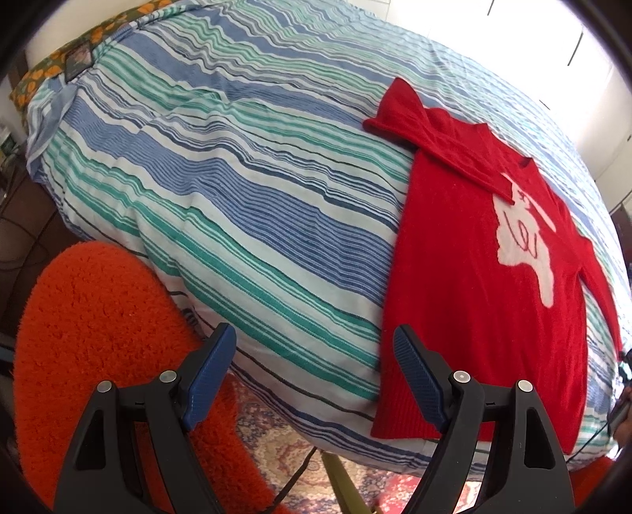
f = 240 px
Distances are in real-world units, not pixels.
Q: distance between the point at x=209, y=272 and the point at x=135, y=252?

about 63 mm

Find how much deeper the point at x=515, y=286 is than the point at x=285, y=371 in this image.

about 52 mm

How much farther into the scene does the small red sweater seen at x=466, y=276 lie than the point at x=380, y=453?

about 54 mm

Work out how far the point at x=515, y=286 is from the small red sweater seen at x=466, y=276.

about 74 mm

